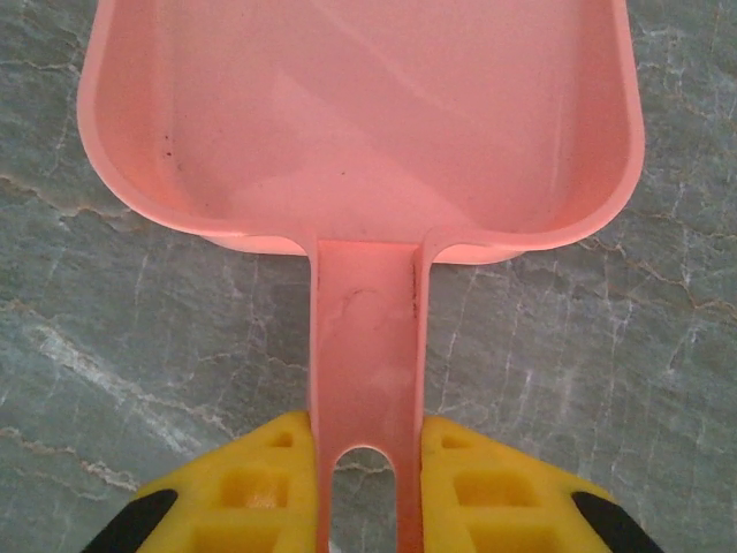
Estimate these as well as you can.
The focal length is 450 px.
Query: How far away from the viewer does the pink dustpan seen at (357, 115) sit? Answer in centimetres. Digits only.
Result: 14.1
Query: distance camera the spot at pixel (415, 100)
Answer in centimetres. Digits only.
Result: 14.3
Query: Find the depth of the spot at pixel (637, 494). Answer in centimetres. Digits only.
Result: 14.1
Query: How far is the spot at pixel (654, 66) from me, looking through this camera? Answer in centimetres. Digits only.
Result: 15.2
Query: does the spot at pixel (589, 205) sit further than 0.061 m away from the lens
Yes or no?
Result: Yes
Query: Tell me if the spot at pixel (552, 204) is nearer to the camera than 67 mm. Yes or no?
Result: No
